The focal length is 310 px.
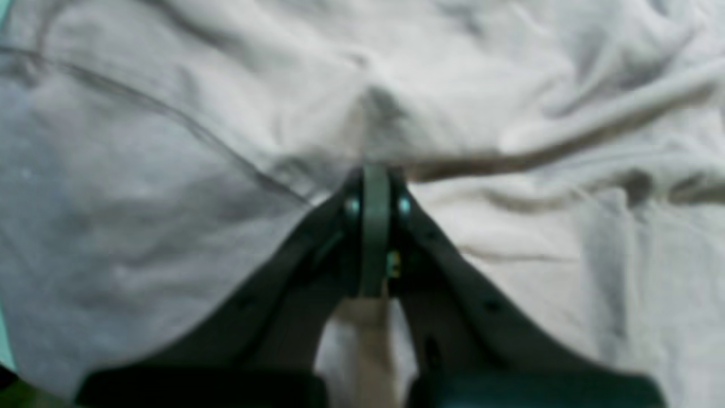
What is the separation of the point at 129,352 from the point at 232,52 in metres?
0.120

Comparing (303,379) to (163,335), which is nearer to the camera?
(303,379)

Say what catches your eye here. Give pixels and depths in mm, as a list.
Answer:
- t-shirt (197, 142): 116 mm

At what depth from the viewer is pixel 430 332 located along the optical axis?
0.260 ft

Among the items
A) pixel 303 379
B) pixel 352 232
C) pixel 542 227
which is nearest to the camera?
pixel 303 379

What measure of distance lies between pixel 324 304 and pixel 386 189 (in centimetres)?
4.0

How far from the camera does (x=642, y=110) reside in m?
0.136

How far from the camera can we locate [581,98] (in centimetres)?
13.4

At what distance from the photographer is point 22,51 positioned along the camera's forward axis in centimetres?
10.8

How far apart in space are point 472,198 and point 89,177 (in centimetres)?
14.8

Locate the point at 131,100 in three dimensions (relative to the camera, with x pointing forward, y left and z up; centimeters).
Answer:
(11.5, 9.0, 4.0)

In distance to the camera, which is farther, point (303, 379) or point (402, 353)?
point (402, 353)

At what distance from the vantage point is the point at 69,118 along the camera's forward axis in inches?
4.43

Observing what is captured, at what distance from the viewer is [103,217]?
0.368ft

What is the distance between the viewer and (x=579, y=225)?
0.134m

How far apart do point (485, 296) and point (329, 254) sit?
0.136ft

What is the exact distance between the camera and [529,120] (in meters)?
0.131

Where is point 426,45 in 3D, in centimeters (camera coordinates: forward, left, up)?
(13.0, -2.5, 6.9)
